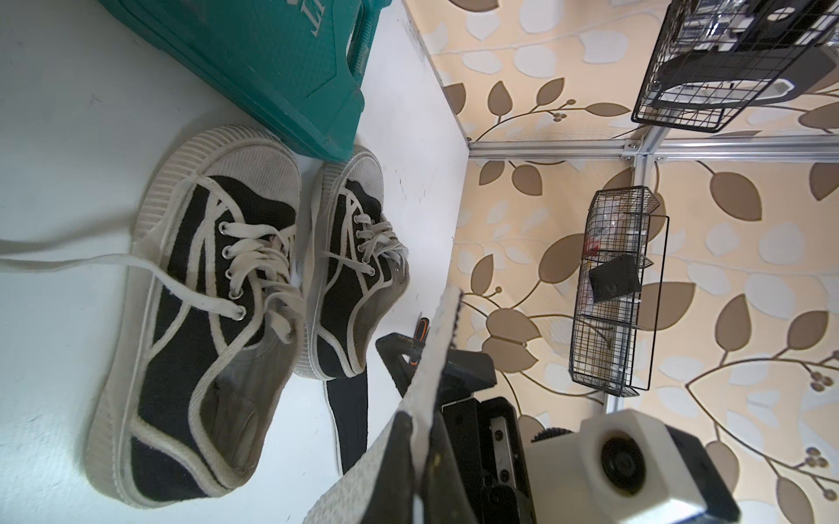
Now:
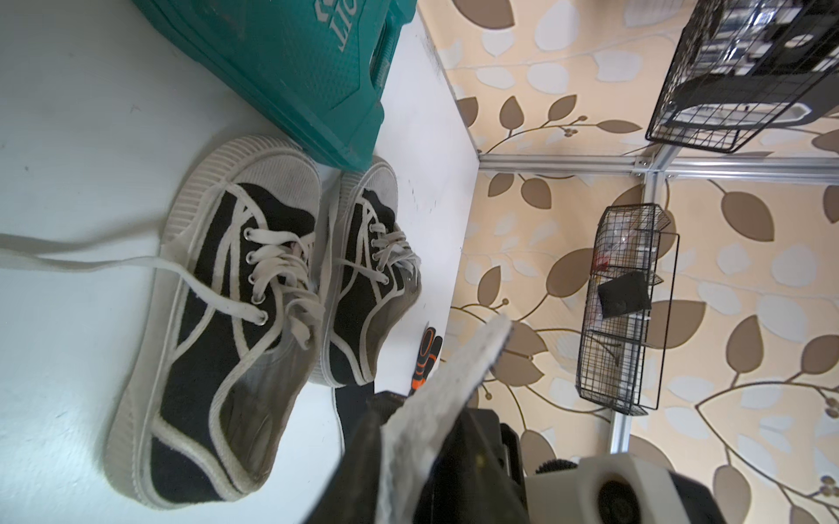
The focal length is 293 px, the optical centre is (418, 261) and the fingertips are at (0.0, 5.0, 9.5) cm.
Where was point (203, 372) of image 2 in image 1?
[181, 370]
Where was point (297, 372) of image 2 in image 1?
[281, 366]
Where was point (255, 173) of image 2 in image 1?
[228, 165]
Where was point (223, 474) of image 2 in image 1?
[206, 470]
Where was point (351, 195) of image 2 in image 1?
[334, 186]
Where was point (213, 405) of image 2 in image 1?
[192, 403]
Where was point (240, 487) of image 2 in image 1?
[225, 483]
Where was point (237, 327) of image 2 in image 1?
[214, 323]
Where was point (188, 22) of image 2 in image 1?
[144, 8]
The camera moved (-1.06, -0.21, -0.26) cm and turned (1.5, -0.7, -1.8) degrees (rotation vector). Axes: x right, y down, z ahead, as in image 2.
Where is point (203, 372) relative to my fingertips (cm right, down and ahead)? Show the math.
Match in image 1: (181, 370)
Lens distortion: small
Corrected for the turn = (181, 370) rotated by (-1.5, 0.7, 1.8) degrees = (181, 370)
Disparity in x = 181 - 203 = -22 px
Pixels from centre = 181 - 418 = -237 px
Depth = (focal length × move right - pixels from centre × move ahead) / disparity = (293 × (-1.06) - (-237) × (-0.26)) / (-22) = (-310.58 - 61.62) / (-22) = -372.2 / (-22) = 16.9 cm
Right of the camera ≈ -12.4 cm
Down from the camera ≈ 6.0 cm
From the fingertips = (right, down, depth) - fingertips = (-12.4, 6.0, 16.9) - (0.0, 5.0, 9.5) = (-12.4, 1.0, 7.4) cm
Between the fingers? no
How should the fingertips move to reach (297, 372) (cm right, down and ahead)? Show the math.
Match in image 1: (281, 366)
Lens distortion: small
Corrected for the turn = (281, 366) rotated by (-1.5, 0.7, 1.8) degrees = (281, 370)
Disparity in x = 281 - 297 = -16 px
Pixels from centre = 281 - 418 = -137 px
Depth = (focal length × move right - pixels from centre × move ahead) / disparity = (293 × (-1.06) - (-137) × (-0.26)) / (-16) = (-310.58 - 35.62) / (-16) = -346.2 / (-16) = 21.6 cm
Right of the camera ≈ -9.0 cm
Down from the camera ≈ 7.7 cm
From the fingertips = (right, down, depth) - fingertips = (-9.0, 7.7, 21.6) - (0.0, 5.0, 9.5) = (-9.0, 2.7, 12.1) cm
Between the fingers? no
